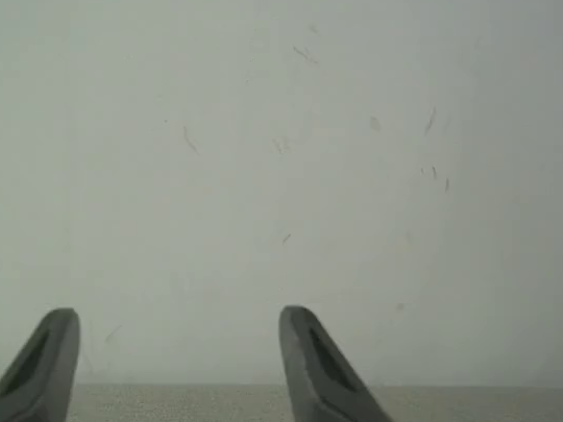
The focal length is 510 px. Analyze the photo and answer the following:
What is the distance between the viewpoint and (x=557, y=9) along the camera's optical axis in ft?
1.980

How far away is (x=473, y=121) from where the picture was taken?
61.3 cm

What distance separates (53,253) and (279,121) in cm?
29.0

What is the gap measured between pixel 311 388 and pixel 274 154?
0.499 metres

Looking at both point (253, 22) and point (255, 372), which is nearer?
point (253, 22)

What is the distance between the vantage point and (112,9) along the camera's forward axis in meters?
0.504

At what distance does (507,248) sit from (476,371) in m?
0.168

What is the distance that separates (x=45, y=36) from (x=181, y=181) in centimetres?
20.1

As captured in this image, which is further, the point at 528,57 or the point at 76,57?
the point at 528,57

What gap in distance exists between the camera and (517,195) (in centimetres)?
64.7

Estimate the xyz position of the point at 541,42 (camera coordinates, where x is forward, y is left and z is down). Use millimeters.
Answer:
(608, -277, -181)

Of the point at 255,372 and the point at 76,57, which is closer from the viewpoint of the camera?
the point at 76,57

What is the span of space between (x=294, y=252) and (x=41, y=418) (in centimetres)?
53.5

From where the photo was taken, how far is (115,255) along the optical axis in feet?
1.838

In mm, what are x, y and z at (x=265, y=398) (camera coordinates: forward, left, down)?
(460, 15, 171)

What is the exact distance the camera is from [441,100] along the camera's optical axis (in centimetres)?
60.0

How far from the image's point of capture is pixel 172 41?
524 millimetres

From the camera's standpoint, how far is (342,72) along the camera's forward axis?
569 mm

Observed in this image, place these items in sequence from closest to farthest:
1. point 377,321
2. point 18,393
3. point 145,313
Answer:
1. point 18,393
2. point 145,313
3. point 377,321

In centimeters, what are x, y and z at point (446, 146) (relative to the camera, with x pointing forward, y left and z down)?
(61.3, -18.1, -7.1)

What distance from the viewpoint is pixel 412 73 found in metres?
0.585

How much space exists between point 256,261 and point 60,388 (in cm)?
51.7

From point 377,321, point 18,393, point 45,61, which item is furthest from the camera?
point 377,321
